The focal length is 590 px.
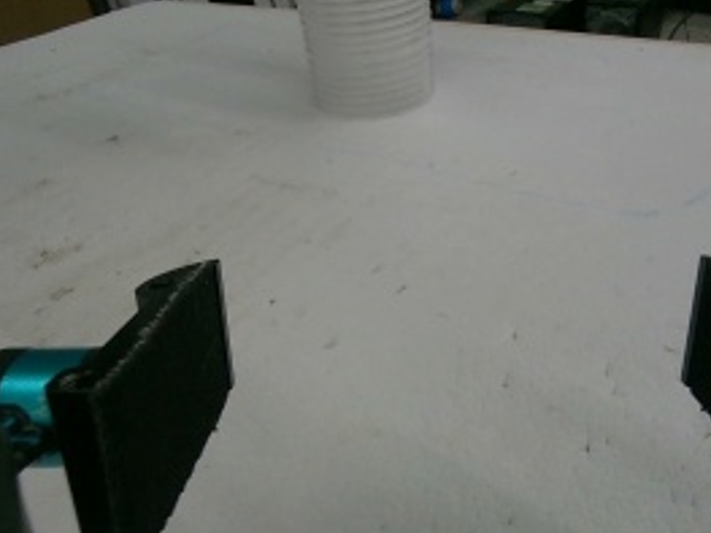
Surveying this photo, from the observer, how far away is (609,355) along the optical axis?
163mm

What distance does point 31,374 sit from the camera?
0.248 ft

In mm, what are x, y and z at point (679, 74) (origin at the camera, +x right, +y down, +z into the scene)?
(180, -106, 312)

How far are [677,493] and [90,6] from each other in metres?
2.152

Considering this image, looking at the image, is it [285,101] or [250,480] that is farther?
[285,101]

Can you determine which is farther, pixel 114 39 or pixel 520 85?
pixel 114 39

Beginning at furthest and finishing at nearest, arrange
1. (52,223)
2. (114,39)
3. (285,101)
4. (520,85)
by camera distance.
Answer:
(114,39) → (285,101) → (520,85) → (52,223)

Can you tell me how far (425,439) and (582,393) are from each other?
44 millimetres

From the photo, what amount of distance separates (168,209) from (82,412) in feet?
0.698

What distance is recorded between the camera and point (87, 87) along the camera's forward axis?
426 millimetres

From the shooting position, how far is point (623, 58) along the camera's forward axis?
343 millimetres

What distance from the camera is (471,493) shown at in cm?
13.7

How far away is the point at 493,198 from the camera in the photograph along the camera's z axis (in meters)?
0.236

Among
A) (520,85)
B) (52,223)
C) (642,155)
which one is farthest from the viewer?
(520,85)

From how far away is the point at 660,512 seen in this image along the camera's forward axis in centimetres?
12.6

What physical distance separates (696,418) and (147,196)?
239 millimetres

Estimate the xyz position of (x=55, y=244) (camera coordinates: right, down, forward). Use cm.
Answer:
(-12.5, -0.9, 25.4)

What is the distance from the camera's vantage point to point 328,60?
30.9 centimetres

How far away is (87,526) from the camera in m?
0.067

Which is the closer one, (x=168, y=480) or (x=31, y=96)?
(x=168, y=480)

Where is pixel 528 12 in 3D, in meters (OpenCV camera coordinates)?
(0.415, -0.608, 1.374)

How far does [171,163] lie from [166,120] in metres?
0.065

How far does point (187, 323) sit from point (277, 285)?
124mm
